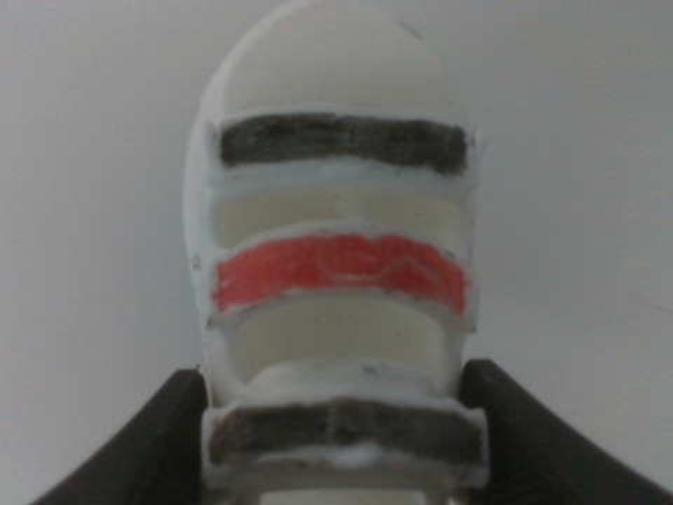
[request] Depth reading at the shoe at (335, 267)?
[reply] 0.100 metres
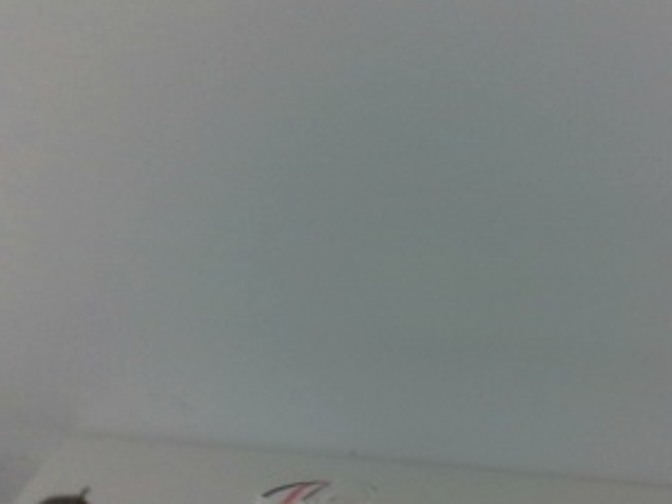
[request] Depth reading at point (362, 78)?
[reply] 0.601 metres
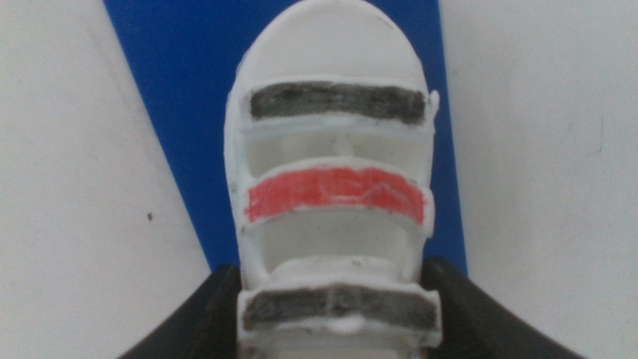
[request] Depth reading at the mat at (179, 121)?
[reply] 0.150 metres
